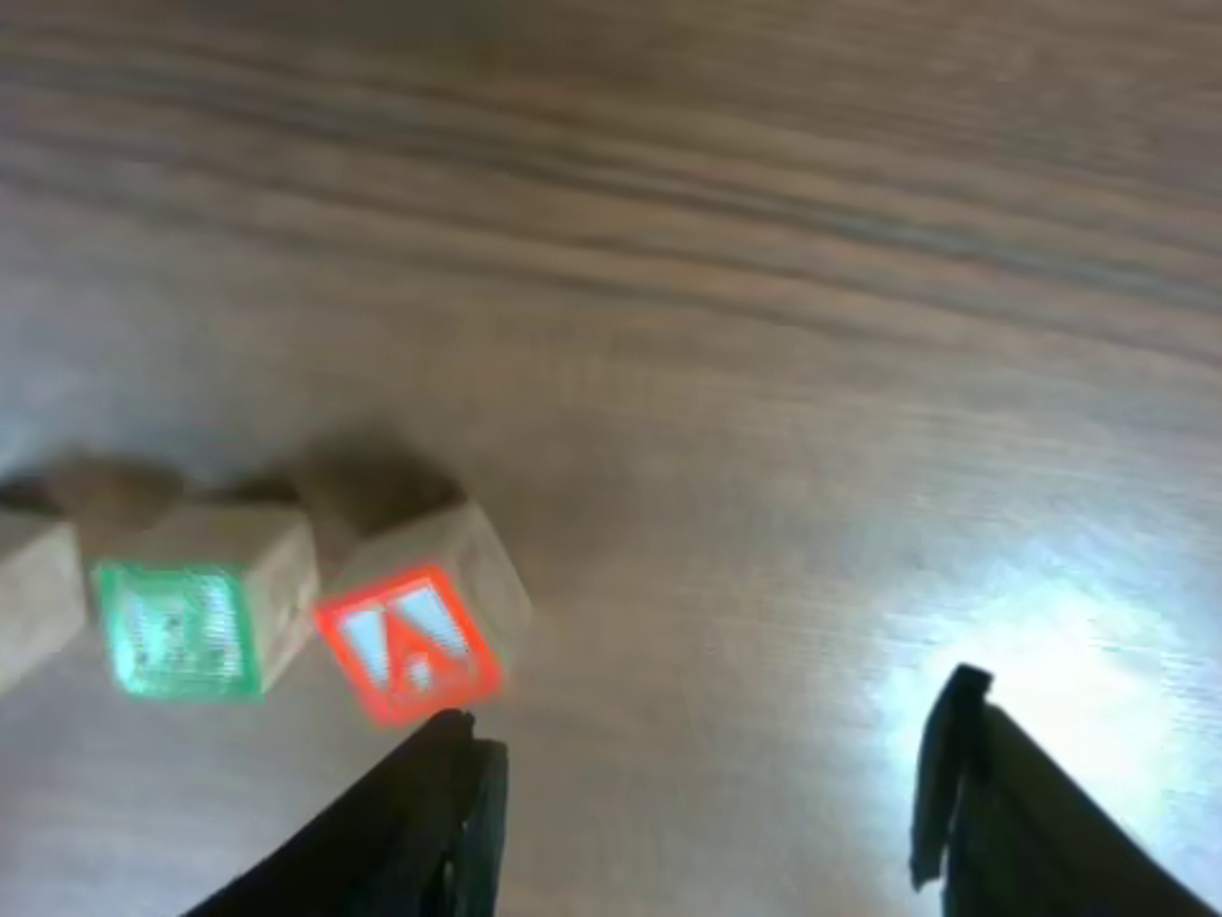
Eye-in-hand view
The cube at pixel [426, 612] is roughly 1.6 inches across.
